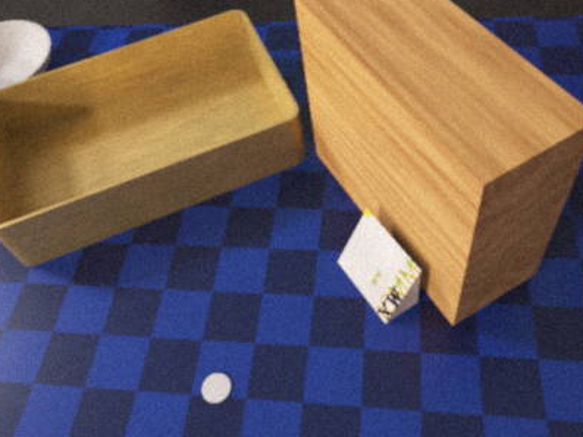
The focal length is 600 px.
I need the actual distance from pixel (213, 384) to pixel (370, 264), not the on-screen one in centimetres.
13.4
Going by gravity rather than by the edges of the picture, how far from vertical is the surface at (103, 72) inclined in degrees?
0
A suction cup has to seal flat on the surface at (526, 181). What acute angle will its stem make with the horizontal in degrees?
0
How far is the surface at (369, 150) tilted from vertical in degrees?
0
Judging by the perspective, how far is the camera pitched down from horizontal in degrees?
56
